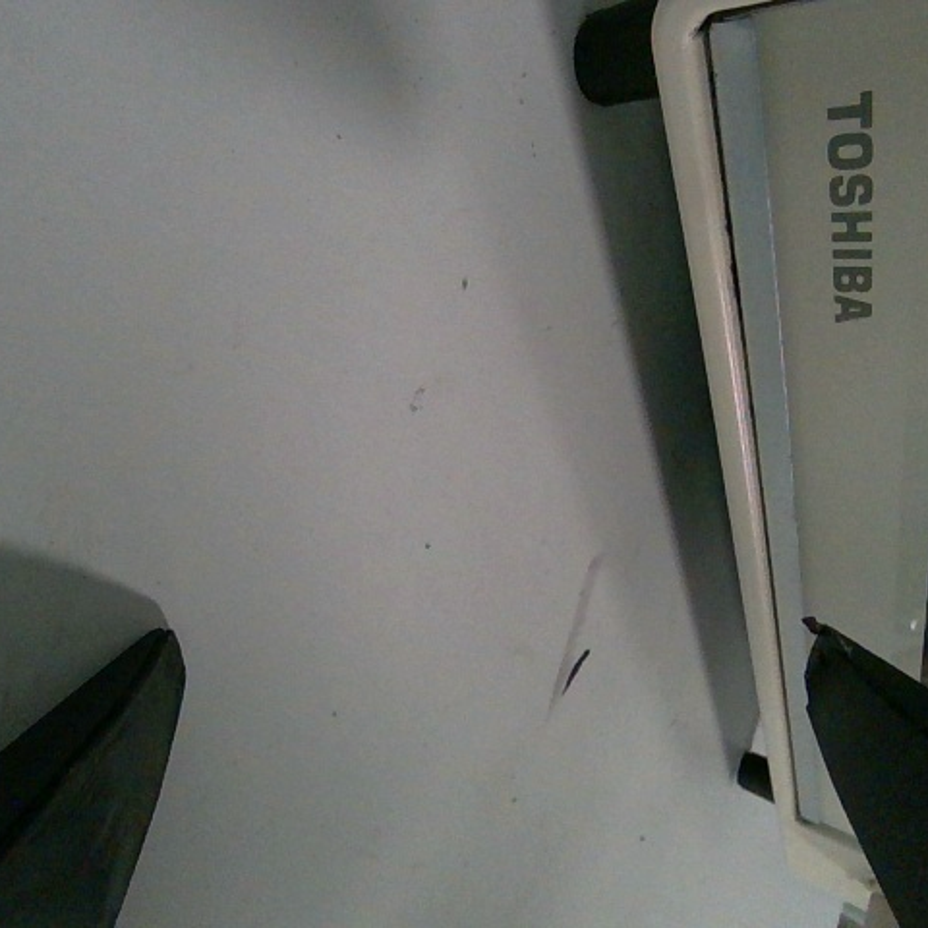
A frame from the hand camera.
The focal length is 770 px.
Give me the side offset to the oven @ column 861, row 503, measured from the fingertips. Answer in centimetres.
Right by 8.8 centimetres.
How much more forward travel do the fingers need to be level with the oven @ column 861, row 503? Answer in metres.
About 0.061 metres.
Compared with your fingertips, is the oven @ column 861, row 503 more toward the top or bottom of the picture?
Top.
